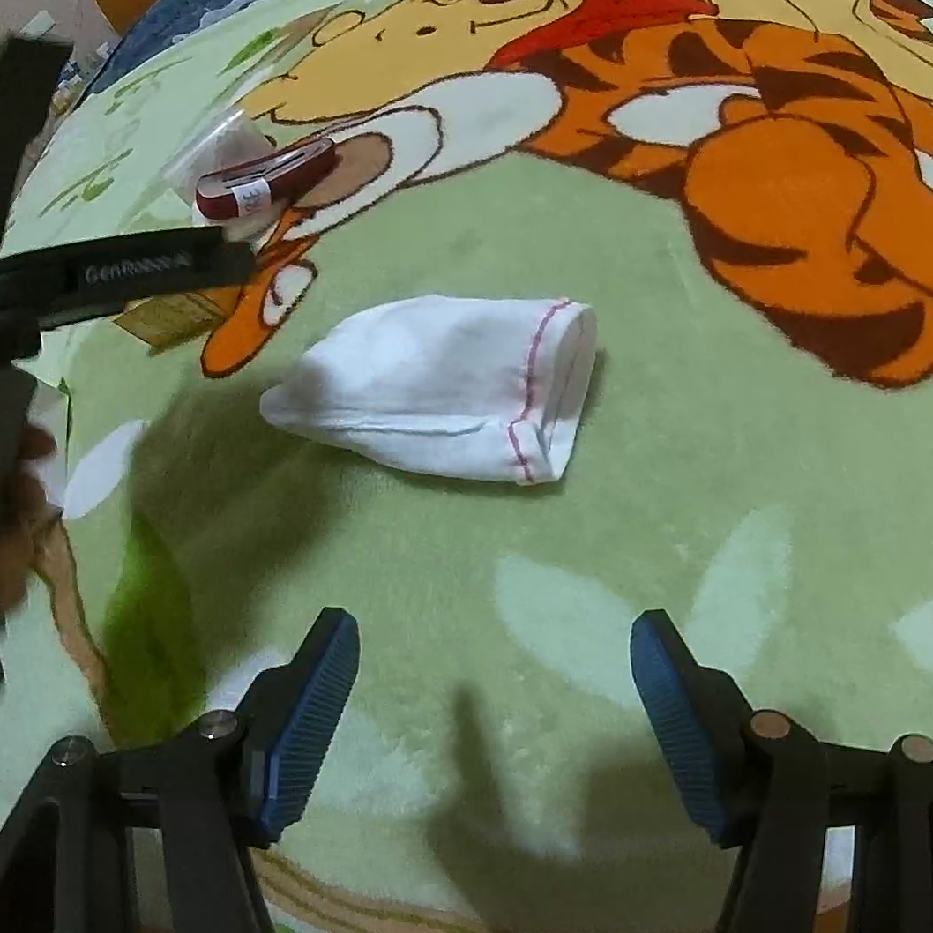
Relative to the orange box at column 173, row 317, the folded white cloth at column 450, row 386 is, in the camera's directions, 7.2 inches right, 2.6 inches down and 3.6 inches back.
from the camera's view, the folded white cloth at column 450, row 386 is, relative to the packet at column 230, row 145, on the right.
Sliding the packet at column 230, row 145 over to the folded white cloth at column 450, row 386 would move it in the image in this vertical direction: down.
